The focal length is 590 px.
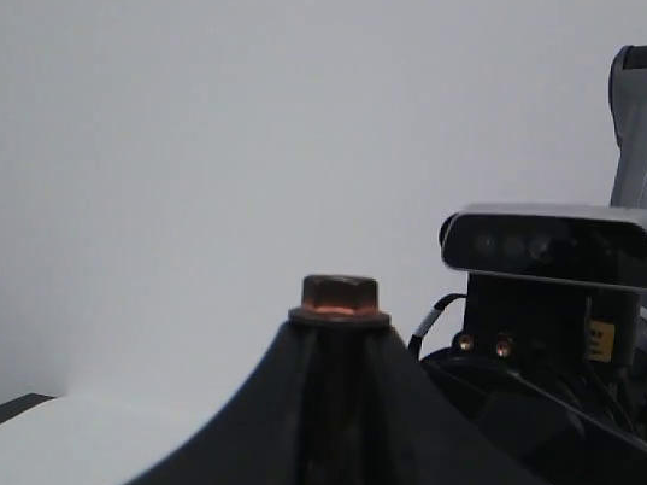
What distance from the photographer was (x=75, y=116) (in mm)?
787

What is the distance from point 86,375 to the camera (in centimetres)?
84.4

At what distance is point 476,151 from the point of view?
666 mm

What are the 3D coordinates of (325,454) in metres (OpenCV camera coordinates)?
(0.000, 0.037, 0.107)

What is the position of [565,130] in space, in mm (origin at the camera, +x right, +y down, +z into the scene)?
(260, -120, 638)

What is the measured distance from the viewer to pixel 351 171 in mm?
707

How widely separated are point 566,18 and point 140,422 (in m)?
0.706

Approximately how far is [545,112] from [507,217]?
0.476m

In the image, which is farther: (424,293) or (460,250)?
(424,293)

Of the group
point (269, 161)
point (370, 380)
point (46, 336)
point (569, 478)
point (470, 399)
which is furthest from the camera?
point (46, 336)

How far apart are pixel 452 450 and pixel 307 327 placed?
4.1cm

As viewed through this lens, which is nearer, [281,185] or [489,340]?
[489,340]

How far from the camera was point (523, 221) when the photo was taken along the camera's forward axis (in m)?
0.213

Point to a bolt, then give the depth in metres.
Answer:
[337, 298], 0.112 metres

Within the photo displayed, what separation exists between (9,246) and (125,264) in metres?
0.179

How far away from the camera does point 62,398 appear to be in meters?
0.854

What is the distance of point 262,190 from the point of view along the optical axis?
0.740 m

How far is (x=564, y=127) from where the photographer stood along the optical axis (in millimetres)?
637
